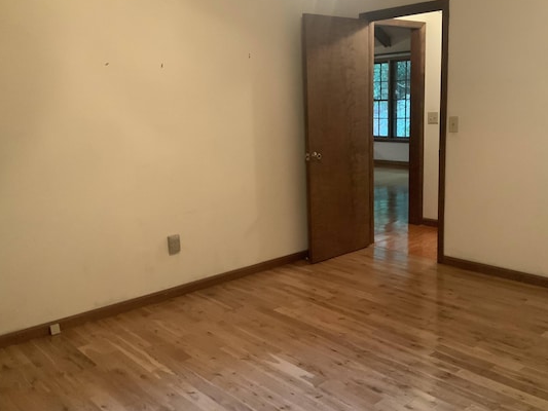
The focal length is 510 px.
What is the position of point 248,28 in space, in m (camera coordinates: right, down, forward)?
(-0.19, -1.32, 3.79)

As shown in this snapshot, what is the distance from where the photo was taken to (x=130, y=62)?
323 cm

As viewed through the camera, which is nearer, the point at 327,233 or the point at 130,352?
the point at 130,352

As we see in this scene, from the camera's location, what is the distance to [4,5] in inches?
108

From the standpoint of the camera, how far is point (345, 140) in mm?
4338

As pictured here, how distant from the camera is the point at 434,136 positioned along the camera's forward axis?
5.26m

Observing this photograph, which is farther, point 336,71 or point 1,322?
point 336,71

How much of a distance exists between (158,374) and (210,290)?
1.20 m

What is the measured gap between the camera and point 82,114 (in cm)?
308

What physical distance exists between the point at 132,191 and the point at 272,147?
4.06 ft

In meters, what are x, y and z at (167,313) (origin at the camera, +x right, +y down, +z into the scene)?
(-0.70, 0.71, 3.38)

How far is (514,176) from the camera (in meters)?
3.60

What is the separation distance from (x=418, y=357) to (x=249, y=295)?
1.38 metres

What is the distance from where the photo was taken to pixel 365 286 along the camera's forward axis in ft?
12.2

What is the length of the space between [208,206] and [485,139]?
211 centimetres

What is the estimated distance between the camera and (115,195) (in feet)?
10.8

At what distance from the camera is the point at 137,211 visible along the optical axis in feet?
11.1

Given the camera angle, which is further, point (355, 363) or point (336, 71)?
point (336, 71)

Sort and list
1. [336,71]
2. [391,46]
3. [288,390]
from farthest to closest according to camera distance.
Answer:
[391,46] > [336,71] > [288,390]

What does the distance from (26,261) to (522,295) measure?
316cm

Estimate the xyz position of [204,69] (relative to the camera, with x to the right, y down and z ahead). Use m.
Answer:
(-0.49, -0.96, 3.59)

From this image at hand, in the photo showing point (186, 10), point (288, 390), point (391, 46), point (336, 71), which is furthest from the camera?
point (391, 46)

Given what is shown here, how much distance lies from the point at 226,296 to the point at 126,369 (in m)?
1.08
